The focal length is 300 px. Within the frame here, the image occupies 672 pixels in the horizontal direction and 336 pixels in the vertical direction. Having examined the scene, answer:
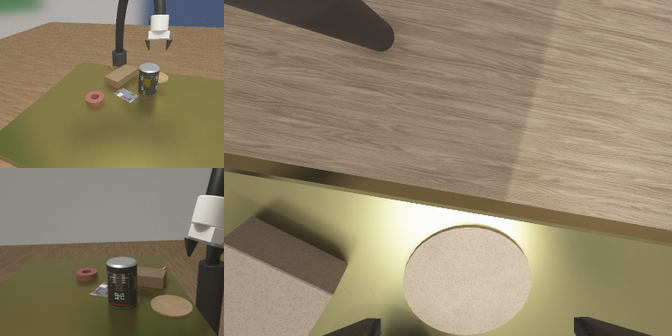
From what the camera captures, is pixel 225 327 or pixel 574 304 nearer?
pixel 225 327

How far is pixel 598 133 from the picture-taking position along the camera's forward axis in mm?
1030

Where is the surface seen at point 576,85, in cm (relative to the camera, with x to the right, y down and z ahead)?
(41.5, -26.8, 98.0)

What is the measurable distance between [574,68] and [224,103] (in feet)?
3.714

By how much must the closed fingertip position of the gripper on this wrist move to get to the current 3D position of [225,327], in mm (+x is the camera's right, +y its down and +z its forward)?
(-157, 47, 88)

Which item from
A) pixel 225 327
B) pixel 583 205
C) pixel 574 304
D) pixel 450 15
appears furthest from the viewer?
pixel 583 205

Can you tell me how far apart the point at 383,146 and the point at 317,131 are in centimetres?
22.2

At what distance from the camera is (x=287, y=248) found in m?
0.204

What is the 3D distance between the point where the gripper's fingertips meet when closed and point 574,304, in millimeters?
165

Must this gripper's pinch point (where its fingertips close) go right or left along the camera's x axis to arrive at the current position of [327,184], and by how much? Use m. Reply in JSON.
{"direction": "left", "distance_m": 0.094}

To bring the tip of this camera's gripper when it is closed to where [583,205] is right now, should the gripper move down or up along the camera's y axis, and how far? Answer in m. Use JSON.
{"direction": "down", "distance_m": 0.079}

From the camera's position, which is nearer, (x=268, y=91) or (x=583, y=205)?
(x=268, y=91)

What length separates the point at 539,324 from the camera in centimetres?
24.6

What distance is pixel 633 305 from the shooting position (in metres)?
0.242

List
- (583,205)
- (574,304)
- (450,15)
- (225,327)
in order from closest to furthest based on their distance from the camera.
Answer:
(225,327)
(574,304)
(450,15)
(583,205)

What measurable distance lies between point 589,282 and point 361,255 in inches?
6.95

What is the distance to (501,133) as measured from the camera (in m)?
1.024

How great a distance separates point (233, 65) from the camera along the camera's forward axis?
0.944 m

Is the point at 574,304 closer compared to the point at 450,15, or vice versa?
the point at 574,304

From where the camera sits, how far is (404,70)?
3.143ft

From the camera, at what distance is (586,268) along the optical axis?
23.0 centimetres

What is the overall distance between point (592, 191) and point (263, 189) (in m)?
1.103

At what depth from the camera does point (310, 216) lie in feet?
0.699

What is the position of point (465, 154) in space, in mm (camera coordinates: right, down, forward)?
(62, -47, 1044)

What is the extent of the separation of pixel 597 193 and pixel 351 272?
1065 mm

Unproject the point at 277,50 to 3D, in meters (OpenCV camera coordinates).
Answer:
(-0.525, -0.363, 0.933)

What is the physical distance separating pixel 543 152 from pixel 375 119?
586 mm
